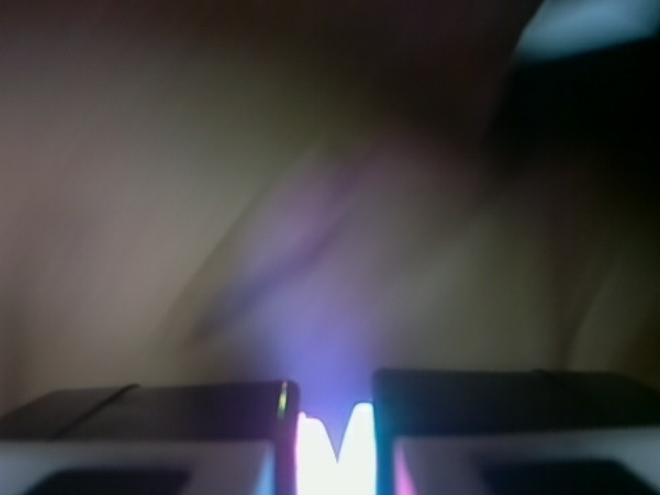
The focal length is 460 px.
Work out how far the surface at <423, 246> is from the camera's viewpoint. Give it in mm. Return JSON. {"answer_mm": 71}
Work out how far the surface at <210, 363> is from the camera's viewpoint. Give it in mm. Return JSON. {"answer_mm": 67}
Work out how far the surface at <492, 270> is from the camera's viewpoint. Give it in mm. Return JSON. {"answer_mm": 72}
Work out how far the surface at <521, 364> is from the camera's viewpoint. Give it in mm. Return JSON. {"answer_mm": 71}
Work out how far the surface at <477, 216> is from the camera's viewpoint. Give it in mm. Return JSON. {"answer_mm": 72}
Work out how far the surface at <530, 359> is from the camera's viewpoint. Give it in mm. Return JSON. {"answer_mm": 71}
